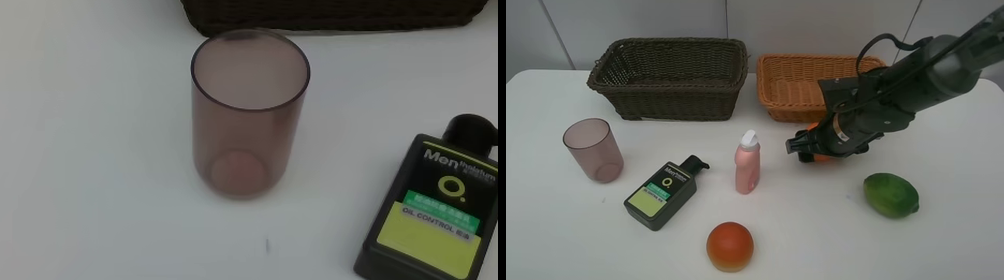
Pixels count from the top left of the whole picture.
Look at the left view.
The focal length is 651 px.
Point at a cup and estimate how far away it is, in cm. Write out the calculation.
Position in the image: (249, 115)
Opposite edges: (192, 115), (299, 115)
Size in the image = 299 - 192 = 107 px
Actual size ≈ 6.4 cm
Distance from the camera = focal length × actual size / size in the image = 651 × 6.4 / 107 = 38.9 cm
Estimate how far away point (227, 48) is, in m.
0.402
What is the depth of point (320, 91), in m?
0.515
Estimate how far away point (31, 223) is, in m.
0.440
